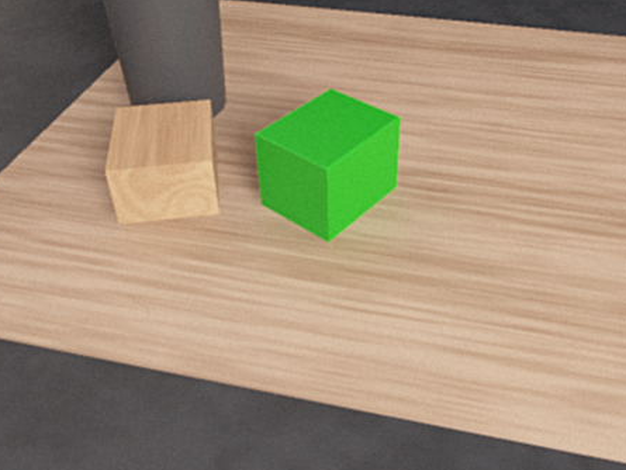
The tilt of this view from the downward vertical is 48°.
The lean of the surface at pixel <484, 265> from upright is 90°.
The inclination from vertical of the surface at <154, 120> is 90°.
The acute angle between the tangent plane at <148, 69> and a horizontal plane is 88°.
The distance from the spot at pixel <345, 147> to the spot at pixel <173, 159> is 7.1 centimetres.
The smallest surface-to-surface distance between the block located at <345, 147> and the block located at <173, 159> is 1.8 centimetres.
